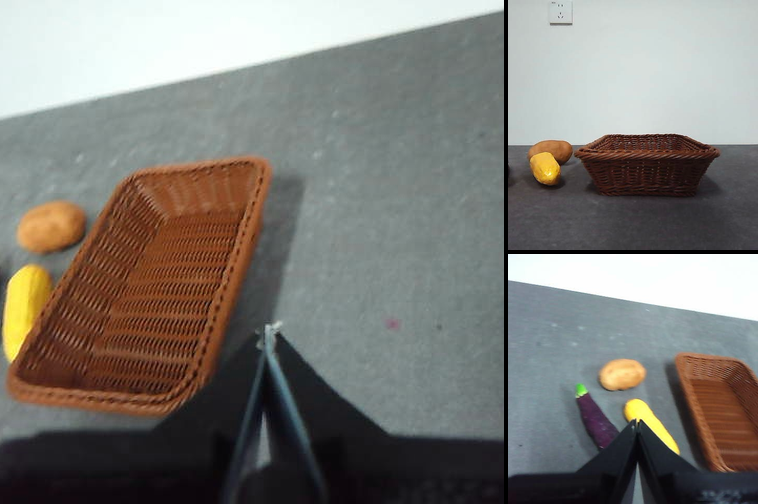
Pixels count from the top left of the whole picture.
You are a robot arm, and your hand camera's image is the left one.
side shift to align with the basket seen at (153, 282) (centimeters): left 12.6
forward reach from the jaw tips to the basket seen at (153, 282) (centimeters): 34.5
